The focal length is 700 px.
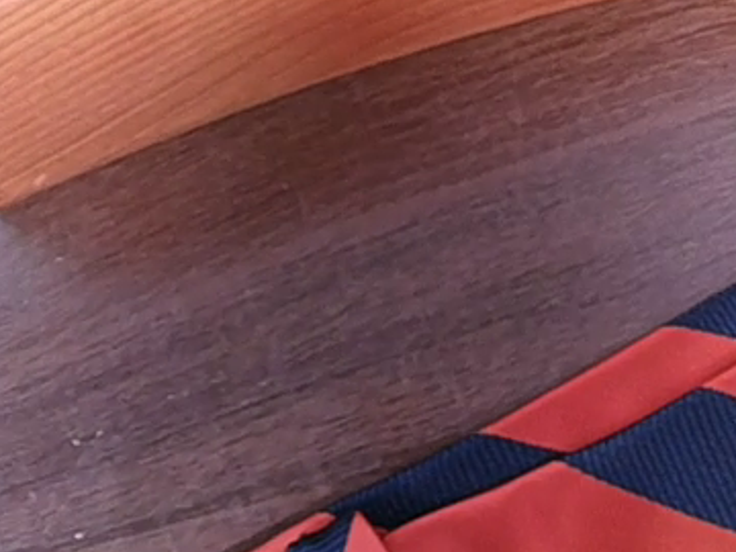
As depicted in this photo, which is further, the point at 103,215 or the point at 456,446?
the point at 103,215

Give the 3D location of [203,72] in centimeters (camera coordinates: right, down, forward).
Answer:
(-2.8, -3.4, 11.1)

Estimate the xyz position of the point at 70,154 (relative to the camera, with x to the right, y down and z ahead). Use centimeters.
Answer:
(-5.6, -2.2, 12.0)

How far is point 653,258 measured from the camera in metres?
0.11

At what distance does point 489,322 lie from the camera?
10.9 cm

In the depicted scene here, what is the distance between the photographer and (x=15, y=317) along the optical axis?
0.403ft

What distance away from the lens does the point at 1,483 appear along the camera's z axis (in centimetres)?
11.4

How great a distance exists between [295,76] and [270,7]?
0.02 m

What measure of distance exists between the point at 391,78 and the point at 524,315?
1.96 inches

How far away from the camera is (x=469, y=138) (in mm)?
119

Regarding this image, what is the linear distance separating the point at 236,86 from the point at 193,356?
0.05m

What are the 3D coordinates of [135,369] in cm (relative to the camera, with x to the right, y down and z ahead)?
(-4.1, 1.6, 11.6)

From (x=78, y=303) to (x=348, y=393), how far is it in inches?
2.11

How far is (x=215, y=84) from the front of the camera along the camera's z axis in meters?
0.12

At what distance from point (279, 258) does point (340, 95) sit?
0.03m

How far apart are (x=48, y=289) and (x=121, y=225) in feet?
0.06

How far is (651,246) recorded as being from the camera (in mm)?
109

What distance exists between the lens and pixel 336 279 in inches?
4.54

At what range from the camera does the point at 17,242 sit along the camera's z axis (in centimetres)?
12.7
